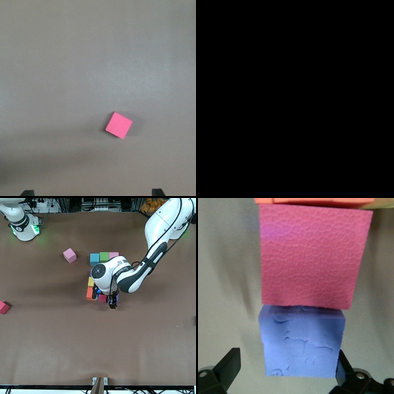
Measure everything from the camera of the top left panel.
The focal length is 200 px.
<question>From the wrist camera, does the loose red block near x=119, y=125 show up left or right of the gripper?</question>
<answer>right</answer>
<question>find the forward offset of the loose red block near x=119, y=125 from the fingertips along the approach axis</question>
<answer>about 422 millimetres</answer>
